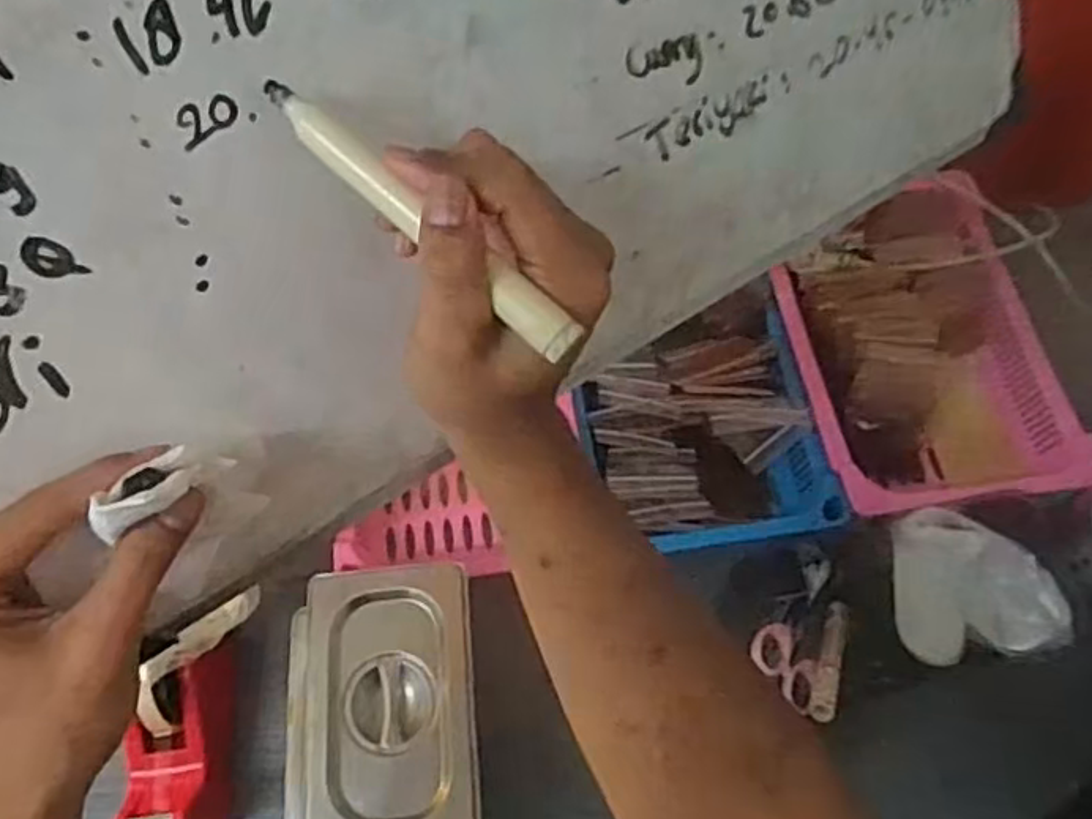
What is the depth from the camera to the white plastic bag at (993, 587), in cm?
63.7
